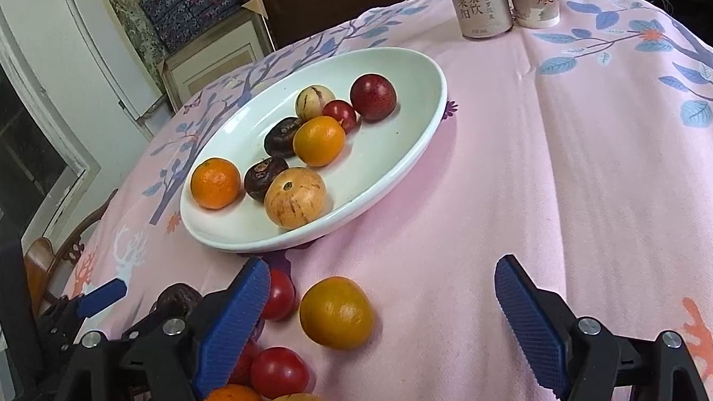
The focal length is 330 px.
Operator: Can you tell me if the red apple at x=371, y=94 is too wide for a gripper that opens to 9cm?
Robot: No.
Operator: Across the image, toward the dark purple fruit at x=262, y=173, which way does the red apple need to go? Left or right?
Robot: Left.
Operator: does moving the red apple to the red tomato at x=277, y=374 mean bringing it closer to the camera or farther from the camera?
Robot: Closer.
